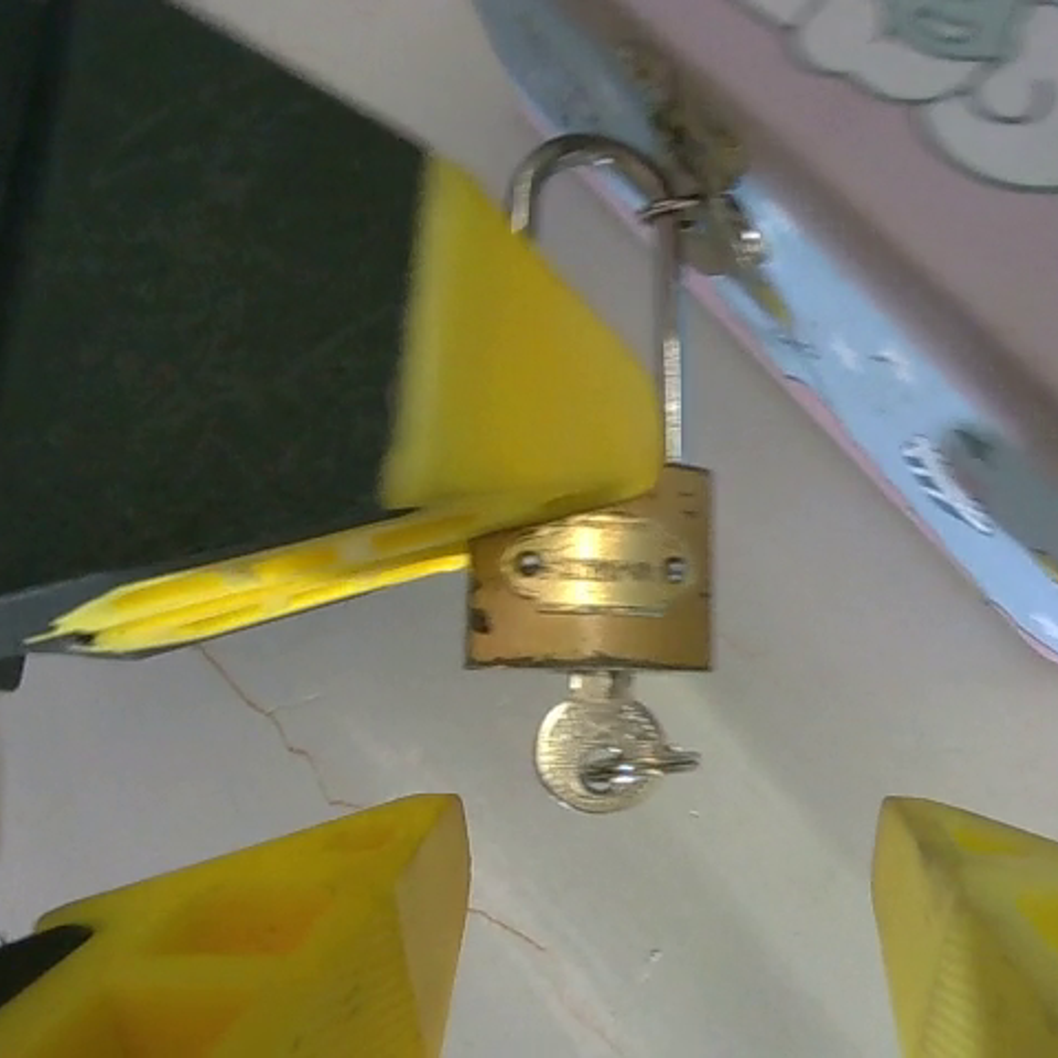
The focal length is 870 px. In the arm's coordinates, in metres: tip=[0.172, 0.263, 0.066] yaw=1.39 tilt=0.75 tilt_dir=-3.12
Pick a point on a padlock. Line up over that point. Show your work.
Padlock: pixel (589, 585)
Spot straight below the gripper: (728, 813)
Offset right in the picture: about -0.009 m
Offset up in the picture: about 0.028 m
Picture right, in the arm's axes = (cos(yaw), sin(yaw)) = (cos(1.39), sin(1.39)) = (0.180, 0.984)
Picture up, in the arm's axes = (-sin(yaw), cos(yaw)) = (-0.984, 0.180)
Move = offset right * picture right + offset up * picture up = -0.009 * (0.180, 0.984) + 0.028 * (-0.984, 0.180) = (-0.029, -0.004) m
Target = tip + move = (0.172, 0.263) + (-0.029, -0.004) = (0.143, 0.259) m
Distance to move = sqrt((-0.029)^2 + (-0.004)^2) = 0.029 m
Already lined up (within 0.02 m)? 0.029 >= 0.02, so no
